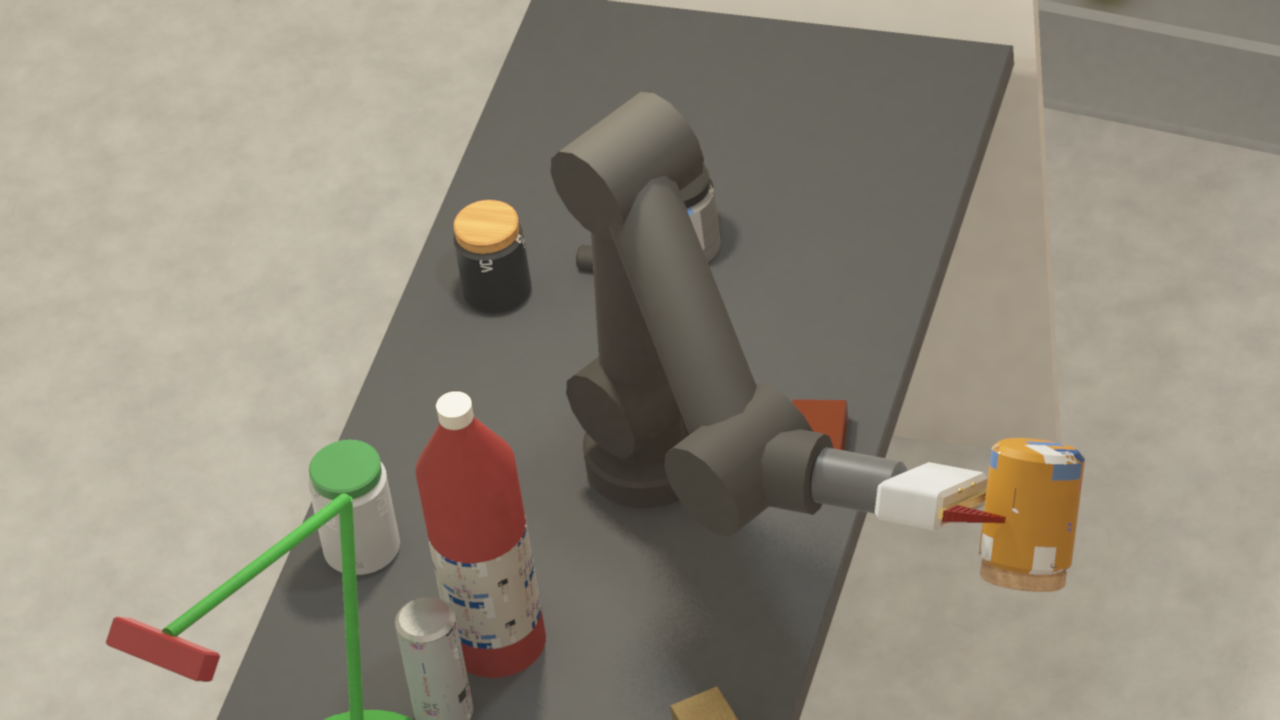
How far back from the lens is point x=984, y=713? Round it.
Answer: Its depth is about 4.9 m.
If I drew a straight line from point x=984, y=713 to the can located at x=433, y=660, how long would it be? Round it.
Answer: That's roughly 1.1 m.
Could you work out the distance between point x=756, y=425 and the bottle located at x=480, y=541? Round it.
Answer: It's about 0.3 m.
